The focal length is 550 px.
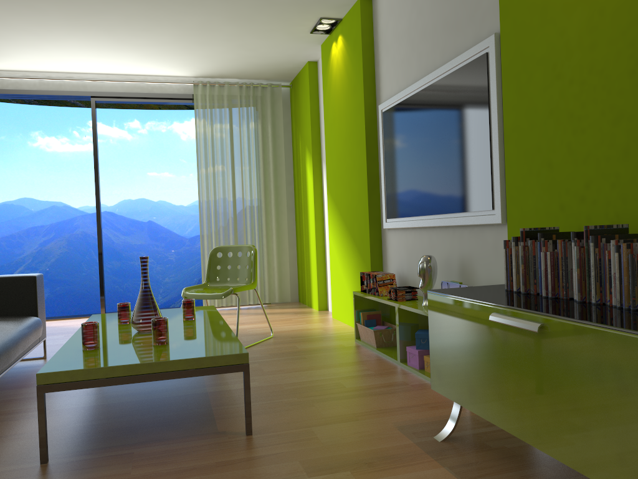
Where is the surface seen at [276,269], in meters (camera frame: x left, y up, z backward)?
(0.49, -0.35, -6.48)

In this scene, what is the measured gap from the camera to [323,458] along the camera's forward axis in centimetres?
205

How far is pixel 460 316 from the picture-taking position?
6.58 ft

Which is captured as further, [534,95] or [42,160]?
[42,160]

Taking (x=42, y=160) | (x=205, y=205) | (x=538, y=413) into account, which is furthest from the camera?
(x=42, y=160)

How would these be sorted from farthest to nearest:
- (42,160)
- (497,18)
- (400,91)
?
1. (42,160)
2. (400,91)
3. (497,18)

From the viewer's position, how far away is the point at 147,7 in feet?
14.1

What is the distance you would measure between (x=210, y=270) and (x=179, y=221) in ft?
26.5

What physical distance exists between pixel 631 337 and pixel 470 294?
81cm

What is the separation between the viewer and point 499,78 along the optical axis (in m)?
2.72

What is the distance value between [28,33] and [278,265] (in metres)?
3.37

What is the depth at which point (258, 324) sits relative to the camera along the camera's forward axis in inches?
204

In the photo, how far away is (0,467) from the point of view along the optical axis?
208 cm

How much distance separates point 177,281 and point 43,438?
34.3ft

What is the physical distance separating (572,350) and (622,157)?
2.71 ft

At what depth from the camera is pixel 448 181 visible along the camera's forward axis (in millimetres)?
3211

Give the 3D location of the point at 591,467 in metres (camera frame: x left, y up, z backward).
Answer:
(-0.69, -0.58, -1.41)

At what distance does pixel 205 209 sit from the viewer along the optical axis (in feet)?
20.6

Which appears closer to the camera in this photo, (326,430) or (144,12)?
(326,430)

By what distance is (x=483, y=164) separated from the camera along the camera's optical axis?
2.86 m

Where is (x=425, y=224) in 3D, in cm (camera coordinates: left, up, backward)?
(-68, 10, -353)

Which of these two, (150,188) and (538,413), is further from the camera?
(150,188)

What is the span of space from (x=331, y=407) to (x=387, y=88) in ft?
8.02
